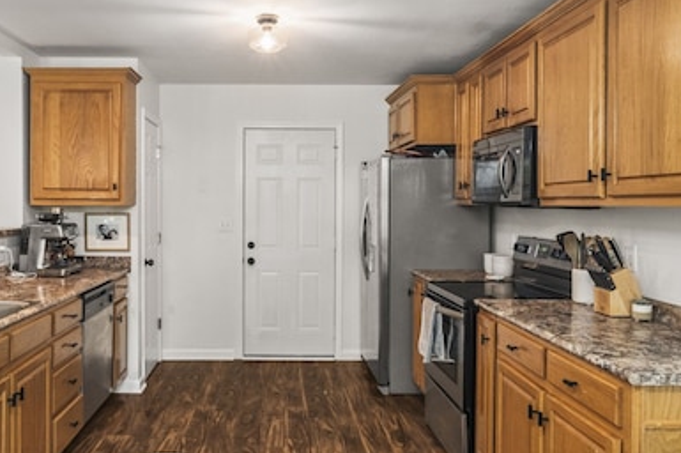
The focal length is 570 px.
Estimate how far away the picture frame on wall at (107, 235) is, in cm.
407.8
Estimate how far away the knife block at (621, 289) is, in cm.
238.9
